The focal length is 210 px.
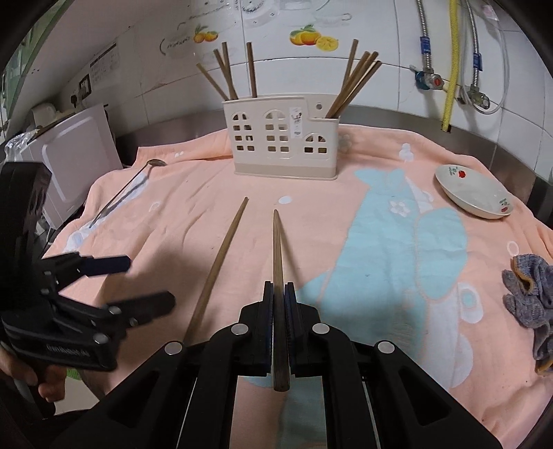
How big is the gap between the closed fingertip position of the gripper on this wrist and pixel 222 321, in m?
0.074

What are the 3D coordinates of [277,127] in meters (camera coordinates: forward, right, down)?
(0.306, 0.002, -0.169)

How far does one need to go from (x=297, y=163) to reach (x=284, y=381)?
1.059 feet

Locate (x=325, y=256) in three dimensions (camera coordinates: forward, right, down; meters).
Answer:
(0.219, 0.052, 0.023)

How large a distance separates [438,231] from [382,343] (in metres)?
0.247

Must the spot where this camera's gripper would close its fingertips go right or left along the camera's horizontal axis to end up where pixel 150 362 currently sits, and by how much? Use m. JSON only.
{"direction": "left", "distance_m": 0.045}

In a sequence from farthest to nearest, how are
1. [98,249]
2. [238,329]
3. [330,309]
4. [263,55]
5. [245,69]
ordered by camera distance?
[245,69], [263,55], [98,249], [330,309], [238,329]

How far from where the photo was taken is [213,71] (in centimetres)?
37.2

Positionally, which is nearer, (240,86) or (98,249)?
(98,249)

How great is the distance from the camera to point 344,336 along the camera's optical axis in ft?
0.239

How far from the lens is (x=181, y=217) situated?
0.293 metres

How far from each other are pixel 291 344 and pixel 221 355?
2.8 centimetres

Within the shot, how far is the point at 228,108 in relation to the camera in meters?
0.306

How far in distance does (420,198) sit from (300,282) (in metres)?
0.261

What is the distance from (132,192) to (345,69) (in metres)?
0.531

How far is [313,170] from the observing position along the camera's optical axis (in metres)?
0.342

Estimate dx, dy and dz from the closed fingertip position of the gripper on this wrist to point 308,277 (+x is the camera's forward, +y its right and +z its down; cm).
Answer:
(7.2, 3.0, 0.4)

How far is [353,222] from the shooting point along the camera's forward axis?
25.6 centimetres

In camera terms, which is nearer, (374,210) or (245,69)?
(374,210)

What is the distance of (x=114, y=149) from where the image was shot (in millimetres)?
465

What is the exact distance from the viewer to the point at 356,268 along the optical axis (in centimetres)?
20.2

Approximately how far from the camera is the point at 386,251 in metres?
0.215

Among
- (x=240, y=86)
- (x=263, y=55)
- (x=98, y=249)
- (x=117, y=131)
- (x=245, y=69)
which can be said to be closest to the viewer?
(x=98, y=249)

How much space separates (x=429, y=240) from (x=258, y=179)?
28.7 cm

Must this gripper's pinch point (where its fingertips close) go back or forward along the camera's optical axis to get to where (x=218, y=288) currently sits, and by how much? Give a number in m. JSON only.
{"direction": "forward", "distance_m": 0.068}

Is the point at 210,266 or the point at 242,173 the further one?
the point at 242,173

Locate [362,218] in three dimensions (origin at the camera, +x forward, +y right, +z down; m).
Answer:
(0.263, 0.113, -0.021)
